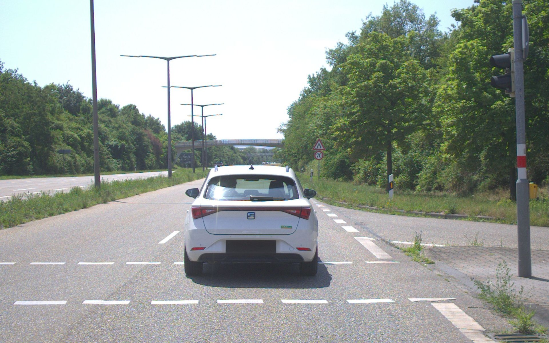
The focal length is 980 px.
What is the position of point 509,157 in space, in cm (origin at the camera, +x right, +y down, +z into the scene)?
(801, -36, 3322)

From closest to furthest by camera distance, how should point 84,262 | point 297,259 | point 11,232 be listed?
point 297,259 < point 84,262 < point 11,232

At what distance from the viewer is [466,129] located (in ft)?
114

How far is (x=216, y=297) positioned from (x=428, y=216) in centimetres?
1588

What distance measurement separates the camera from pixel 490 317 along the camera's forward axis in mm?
9525

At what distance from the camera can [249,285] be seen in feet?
38.4

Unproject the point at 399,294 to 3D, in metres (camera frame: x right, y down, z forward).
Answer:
(1.45, 1.43, 11.20)

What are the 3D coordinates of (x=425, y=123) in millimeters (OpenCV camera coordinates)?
(6657, -1937, 42623)

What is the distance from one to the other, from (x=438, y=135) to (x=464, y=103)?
24.3 ft

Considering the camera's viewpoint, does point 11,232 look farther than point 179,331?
Yes

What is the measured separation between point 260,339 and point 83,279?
4.57 meters

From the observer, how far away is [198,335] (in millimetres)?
8520

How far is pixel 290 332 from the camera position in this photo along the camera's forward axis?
8.61m

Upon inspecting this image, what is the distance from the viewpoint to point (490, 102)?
33.6m

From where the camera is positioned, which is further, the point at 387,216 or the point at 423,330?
the point at 387,216

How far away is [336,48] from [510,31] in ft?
148

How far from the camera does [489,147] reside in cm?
3393

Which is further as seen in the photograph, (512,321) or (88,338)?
(512,321)

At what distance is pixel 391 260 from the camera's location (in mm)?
14855

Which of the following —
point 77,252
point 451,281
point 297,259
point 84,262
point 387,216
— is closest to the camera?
point 297,259

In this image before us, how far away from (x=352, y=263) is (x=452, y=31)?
209ft

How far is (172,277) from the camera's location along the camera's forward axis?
40.8 ft

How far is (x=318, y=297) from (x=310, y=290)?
712 mm
